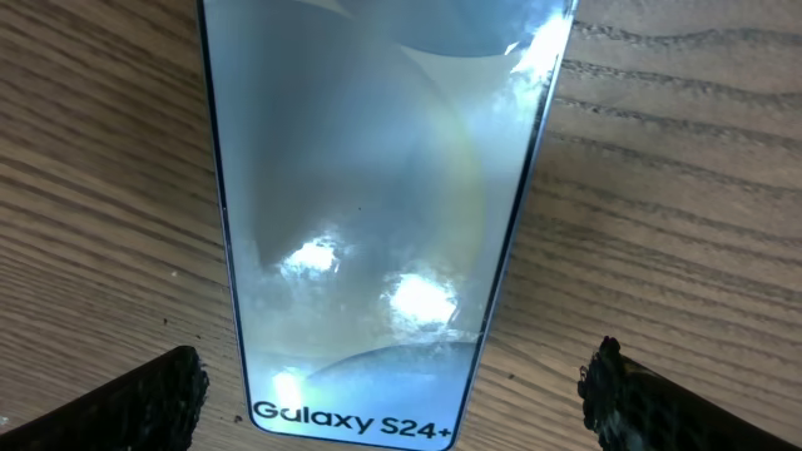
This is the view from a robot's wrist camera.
Measure how far the phone near 380,95 is from the gripper's fingertips. Answer in m. Roughly is fine.
about 0.06 metres
